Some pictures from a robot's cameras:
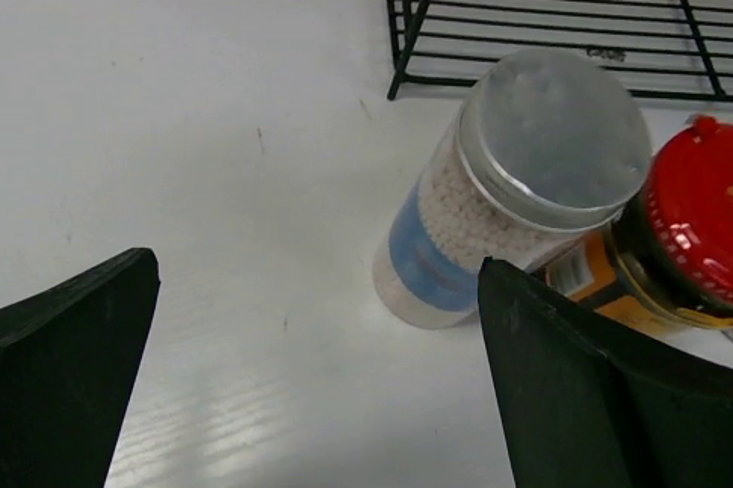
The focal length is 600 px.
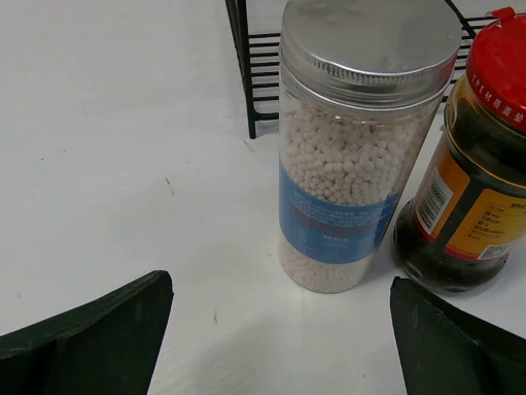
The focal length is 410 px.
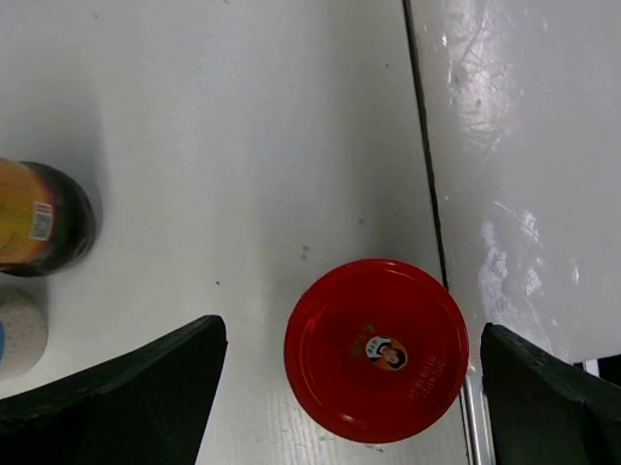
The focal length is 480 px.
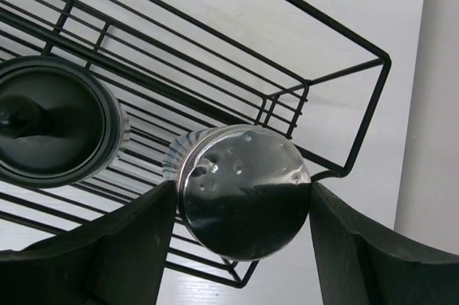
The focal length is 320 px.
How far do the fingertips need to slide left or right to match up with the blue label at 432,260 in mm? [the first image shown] right by 42 mm
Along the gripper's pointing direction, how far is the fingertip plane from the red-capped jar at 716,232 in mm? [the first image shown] 29 mm
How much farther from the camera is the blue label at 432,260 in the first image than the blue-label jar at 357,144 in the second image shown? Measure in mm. 94 mm
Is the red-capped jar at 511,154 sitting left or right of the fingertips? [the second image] right
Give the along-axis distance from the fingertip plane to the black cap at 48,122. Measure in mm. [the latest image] 12 mm
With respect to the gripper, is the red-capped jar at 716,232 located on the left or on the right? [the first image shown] right
